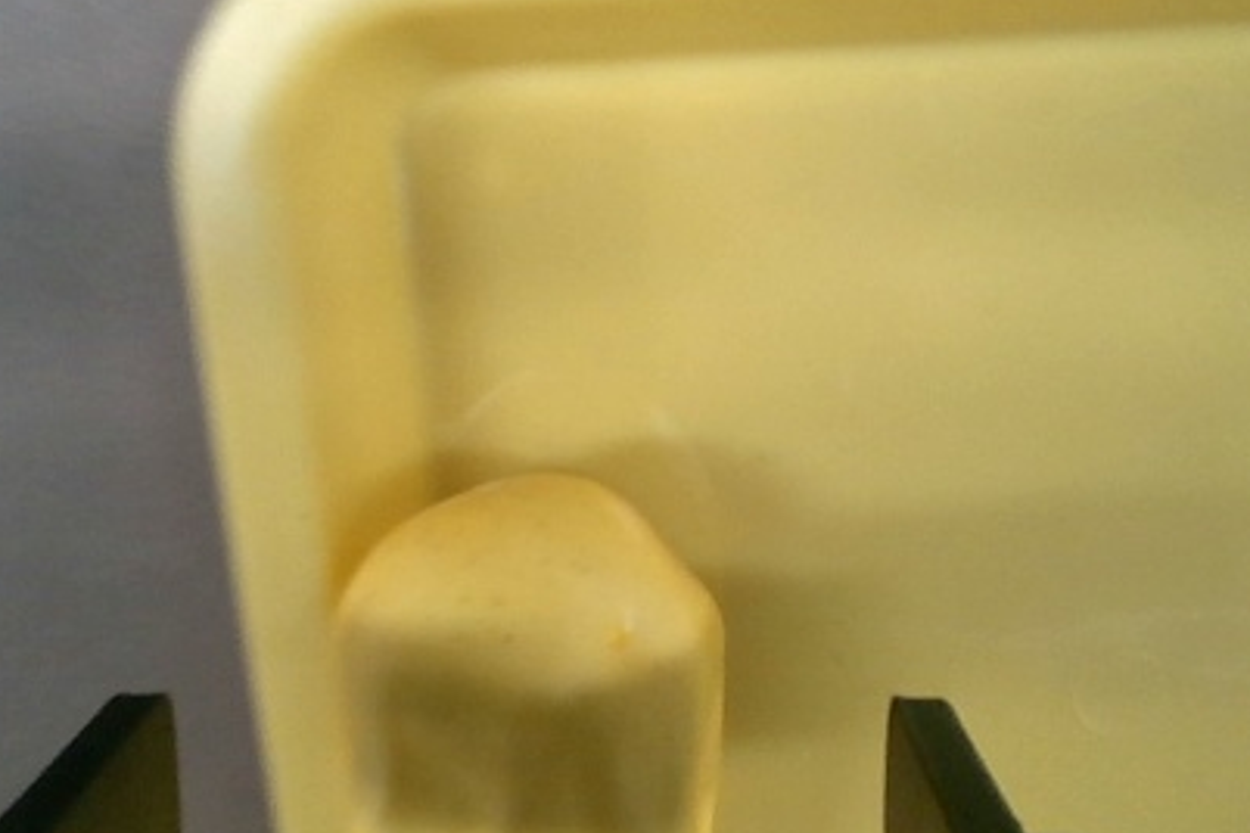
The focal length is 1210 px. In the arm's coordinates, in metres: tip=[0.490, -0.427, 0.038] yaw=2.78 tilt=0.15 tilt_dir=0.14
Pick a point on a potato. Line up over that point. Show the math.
Potato: at (530, 756)
Going straight down, the gripper lands at: (553, 724)
Offset right in the image ≈ -0.004 m
Offset up in the image ≈ -0.005 m
Image right, in the arm's axes = (cos(yaw), sin(yaw)) = (cos(2.78), sin(2.78)) = (-0.935, 0.354)
Image up, in the arm's axes = (-sin(yaw), cos(yaw)) = (-0.354, -0.935)
Move = offset right × image right + offset up × image up = -0.004 × (-0.935, 0.354) + (-0.005) × (-0.354, -0.935) = (0.006, 0.003) m
Target = tip + move = (0.490, -0.427) + (0.006, 0.003) = (0.496, -0.424) m
Length of the move = √(0.006² + 0.003²) = 0.007 m
Already lined up (within 0.02 m)? 0.007 < 0.02, so yes
